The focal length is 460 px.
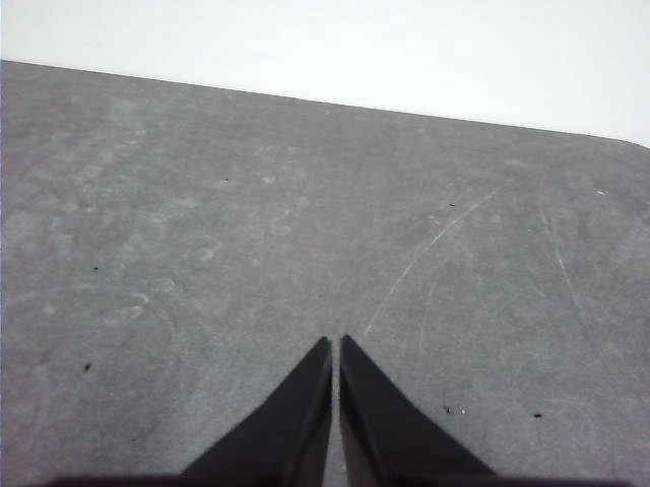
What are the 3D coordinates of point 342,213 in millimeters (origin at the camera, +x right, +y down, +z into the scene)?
(9, -26, 424)

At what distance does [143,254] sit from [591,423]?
310 mm

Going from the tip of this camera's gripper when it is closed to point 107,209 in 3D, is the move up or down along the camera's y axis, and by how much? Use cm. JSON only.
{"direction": "up", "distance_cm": 5.6}

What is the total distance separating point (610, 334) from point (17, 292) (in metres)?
0.401

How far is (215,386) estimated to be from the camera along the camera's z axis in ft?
0.820

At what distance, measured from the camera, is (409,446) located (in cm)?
7.3

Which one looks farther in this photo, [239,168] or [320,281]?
[239,168]

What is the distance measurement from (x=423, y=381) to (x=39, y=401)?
204 millimetres

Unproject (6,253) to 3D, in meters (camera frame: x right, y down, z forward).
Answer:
(-0.223, 0.008, 0.314)

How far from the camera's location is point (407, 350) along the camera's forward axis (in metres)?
0.293

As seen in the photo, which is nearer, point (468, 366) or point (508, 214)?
point (468, 366)

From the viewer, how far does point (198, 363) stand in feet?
0.855

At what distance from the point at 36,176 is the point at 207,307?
0.753ft

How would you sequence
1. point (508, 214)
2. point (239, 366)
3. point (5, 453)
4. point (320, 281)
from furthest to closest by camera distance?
1. point (508, 214)
2. point (320, 281)
3. point (239, 366)
4. point (5, 453)

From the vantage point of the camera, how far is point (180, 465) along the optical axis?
21.1 centimetres

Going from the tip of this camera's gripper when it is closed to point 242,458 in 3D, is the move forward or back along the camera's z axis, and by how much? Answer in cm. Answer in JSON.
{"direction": "back", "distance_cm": 5.3}

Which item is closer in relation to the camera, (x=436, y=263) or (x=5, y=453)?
(x=5, y=453)

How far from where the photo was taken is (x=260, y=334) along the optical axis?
286 millimetres

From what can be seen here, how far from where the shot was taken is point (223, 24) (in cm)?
60.9

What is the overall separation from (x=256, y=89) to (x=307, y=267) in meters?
0.403

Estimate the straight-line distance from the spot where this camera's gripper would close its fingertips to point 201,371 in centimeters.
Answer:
15.8

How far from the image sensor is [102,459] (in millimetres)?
208

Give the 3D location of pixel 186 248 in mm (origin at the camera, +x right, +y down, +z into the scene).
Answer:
(-111, 5, 348)

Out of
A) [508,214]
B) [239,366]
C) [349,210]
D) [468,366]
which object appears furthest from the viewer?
[508,214]

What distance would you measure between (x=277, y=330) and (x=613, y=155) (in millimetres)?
596

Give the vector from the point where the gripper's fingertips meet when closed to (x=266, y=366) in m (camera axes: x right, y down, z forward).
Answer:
(-0.040, 0.043, 0.143)

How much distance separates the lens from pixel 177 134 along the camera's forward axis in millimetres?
518
